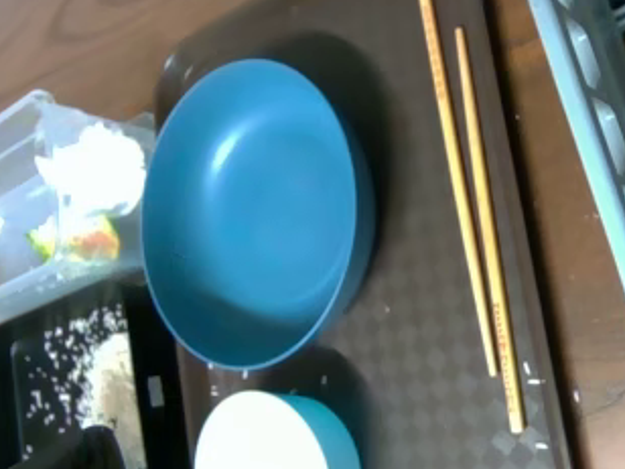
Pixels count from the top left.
The scene depth at the spot at pixel column 289, row 384 is 47.1 cm.
Between the spot at pixel column 490, row 252 and the spot at pixel column 72, row 224, the nearer to the camera turns out to be the spot at pixel column 490, row 252.
From the lens, the spot at pixel column 423, row 90 is about 40.7 cm away.
The scene depth at the spot at pixel column 429, row 258 is 39.7 cm.
In the comparison between the spot at pixel column 471, row 281 and the spot at pixel column 321, row 358, the closer to the camera is the spot at pixel column 471, row 281.
The estimated distance from the spot at pixel column 72, row 224 to the spot at pixel column 490, row 252 is 29.1 cm.
